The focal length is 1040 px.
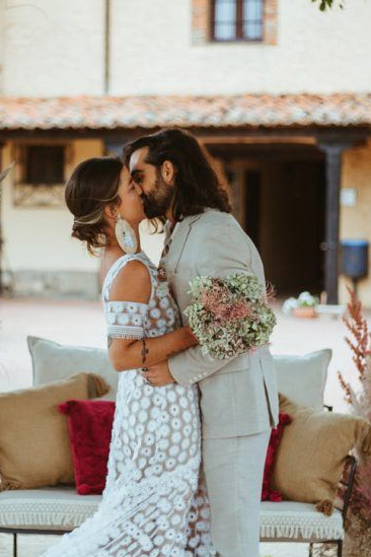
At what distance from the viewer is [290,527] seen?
4076 millimetres

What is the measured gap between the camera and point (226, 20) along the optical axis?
19.3m

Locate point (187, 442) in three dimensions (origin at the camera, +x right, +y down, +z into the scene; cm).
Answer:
(0, 56, 356)

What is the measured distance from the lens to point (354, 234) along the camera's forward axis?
61.9 feet

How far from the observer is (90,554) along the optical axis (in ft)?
11.8

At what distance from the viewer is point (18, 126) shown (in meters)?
18.1

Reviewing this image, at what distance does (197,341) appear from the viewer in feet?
11.3

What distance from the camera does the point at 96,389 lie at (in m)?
4.65

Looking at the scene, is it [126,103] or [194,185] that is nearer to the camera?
[194,185]

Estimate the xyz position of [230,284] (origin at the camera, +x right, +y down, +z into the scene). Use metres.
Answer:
(0.14, 0.02, 3.32)

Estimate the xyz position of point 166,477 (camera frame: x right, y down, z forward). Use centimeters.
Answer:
(-6, 68, 357)

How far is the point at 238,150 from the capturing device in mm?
20074

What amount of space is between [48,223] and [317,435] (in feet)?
51.3

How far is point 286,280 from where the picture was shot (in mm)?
23021

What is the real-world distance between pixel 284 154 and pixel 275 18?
2.67 metres

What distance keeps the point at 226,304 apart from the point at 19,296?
16.6 metres

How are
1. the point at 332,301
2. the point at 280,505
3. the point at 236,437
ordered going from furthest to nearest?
1. the point at 332,301
2. the point at 280,505
3. the point at 236,437

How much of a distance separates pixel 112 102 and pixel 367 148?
4.71 metres

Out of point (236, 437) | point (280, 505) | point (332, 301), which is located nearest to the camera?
point (236, 437)

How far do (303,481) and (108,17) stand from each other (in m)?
16.4

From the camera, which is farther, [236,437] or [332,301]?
[332,301]

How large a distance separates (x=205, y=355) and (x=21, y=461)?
50.3 inches
